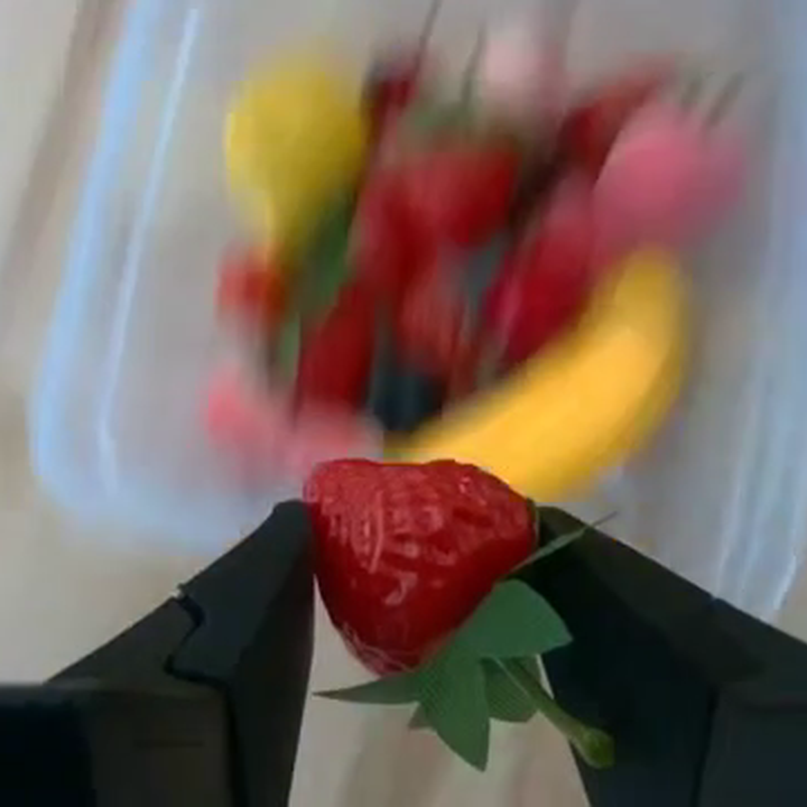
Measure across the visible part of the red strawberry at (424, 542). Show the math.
True span ≈ 2.4 cm
Endpoints: (411, 464), (441, 643)
Span in pixels = √((441 - 411)² + (643 - 464)²) = 181 px
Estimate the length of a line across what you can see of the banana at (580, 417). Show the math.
True span ≈ 3.7 cm
Endpoints: (533, 358), (618, 465)
Span in pixels = √((618 - 533)² + (465 - 358)²) = 137 px
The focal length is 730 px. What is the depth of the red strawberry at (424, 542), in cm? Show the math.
Depth = focal length × true span / span in pixels = 730 × 2.4 / 181 = 9.7 cm
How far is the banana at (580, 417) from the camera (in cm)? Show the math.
Depth = focal length × true span / span in pixels = 730 × 3.7 / 137 = 19.7 cm
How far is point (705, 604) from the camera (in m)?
0.073
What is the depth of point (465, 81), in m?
0.240
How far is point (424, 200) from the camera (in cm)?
20.3
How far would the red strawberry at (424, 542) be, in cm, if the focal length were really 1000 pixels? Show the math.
Depth = focal length × true span / span in pixels = 1000 × 2.4 / 181 = 13.3 cm
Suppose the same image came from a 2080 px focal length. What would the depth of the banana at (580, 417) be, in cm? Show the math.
Depth = focal length × true span / span in pixels = 2080 × 3.7 / 137 = 56.2 cm
